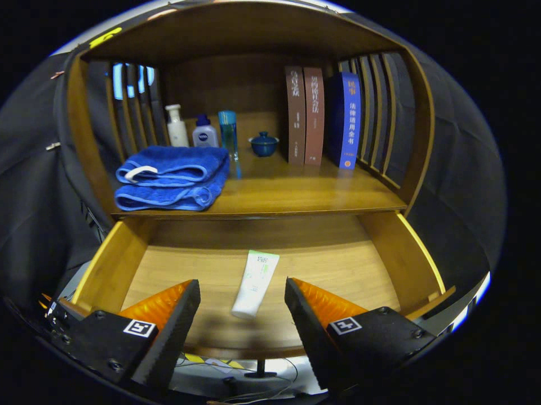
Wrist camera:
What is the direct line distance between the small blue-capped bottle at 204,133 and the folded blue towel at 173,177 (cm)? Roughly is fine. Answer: 22 cm
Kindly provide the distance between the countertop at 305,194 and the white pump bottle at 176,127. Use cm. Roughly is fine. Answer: 34 cm
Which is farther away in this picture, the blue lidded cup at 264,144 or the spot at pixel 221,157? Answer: the blue lidded cup at 264,144
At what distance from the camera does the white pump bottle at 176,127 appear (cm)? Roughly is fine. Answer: 36 cm
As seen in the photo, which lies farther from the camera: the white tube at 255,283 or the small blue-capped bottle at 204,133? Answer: the small blue-capped bottle
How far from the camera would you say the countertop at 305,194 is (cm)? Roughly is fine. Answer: 30 cm
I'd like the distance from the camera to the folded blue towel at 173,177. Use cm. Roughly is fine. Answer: 25 cm
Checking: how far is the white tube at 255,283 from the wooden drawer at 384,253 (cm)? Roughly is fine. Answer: 25 cm
